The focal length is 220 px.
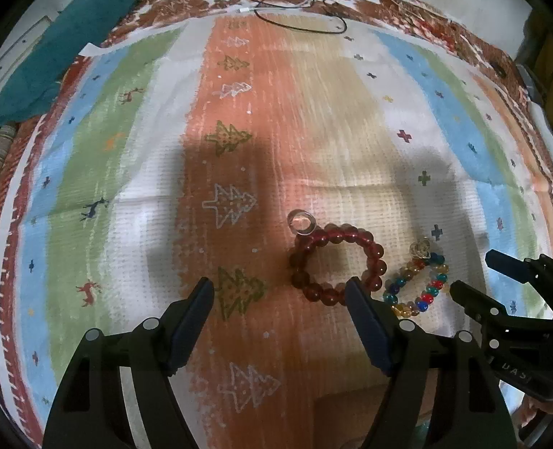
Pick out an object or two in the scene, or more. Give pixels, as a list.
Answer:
- red bracelet (337,263)

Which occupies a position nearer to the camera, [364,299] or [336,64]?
[364,299]

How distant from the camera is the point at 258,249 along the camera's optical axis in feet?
0.520

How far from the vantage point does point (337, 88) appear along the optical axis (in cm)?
22.0

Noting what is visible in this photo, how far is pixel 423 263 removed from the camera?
0.163m

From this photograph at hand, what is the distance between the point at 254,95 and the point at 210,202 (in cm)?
12.9

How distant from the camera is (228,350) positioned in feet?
0.426

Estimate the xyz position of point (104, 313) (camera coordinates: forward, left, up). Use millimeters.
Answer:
(131, 143, -74)

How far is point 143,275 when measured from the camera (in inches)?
5.63

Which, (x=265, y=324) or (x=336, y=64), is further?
(x=336, y=64)

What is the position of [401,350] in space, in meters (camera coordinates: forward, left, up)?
(0.062, -0.045, -0.046)

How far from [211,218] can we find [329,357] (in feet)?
0.445

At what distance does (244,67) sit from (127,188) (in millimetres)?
194

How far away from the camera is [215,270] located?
5.91 inches

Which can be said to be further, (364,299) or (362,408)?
(362,408)

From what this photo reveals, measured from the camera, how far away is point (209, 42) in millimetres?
243

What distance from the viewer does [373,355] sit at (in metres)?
0.072

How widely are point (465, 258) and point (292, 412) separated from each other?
8.38 inches
